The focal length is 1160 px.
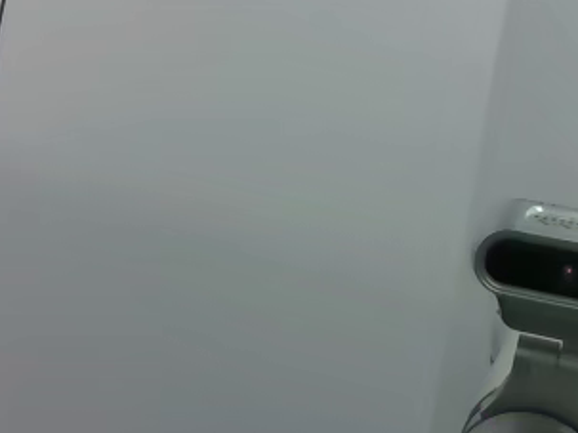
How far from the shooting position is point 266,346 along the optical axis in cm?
88.0

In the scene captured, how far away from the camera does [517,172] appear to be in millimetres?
1399

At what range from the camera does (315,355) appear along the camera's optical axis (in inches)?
34.51

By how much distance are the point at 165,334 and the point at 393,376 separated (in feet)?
0.58

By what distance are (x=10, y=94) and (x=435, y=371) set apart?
39.7cm

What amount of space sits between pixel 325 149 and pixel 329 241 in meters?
0.07

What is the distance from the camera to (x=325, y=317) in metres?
0.88

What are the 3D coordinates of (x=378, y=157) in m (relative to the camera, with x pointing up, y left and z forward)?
(0.046, -0.069, 0.899)

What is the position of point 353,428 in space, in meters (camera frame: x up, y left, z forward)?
(-0.159, -0.049, 0.866)

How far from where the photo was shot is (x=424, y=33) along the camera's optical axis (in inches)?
35.97

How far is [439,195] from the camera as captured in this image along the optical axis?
35.14 inches

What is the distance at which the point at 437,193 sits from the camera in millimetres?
893

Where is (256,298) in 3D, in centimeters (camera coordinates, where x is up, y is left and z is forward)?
(-6.3, 2.5, 88.7)

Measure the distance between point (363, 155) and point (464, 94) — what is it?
91 mm

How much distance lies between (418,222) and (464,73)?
12.2 centimetres

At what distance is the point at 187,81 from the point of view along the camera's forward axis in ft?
3.01

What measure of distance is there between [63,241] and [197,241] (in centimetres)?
10.5

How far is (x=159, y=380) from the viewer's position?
882 mm
